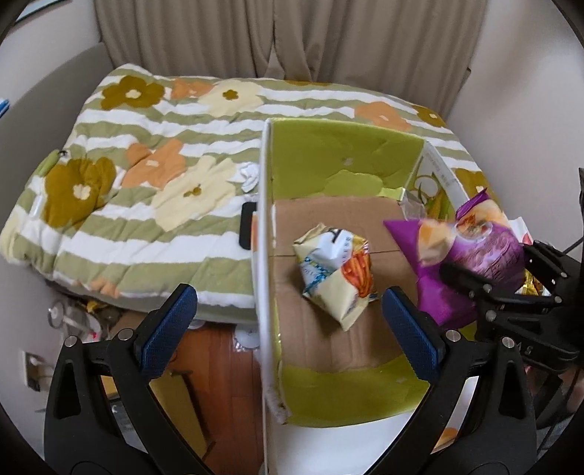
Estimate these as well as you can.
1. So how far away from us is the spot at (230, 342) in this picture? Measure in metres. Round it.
0.84 metres
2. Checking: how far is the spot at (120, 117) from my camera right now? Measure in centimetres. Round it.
57 centimetres
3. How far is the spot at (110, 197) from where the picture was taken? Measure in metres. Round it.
0.51 metres
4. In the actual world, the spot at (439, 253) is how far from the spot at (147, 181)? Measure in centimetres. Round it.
70 centimetres
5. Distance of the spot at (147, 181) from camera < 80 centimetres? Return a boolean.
True
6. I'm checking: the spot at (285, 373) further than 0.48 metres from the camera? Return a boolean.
False
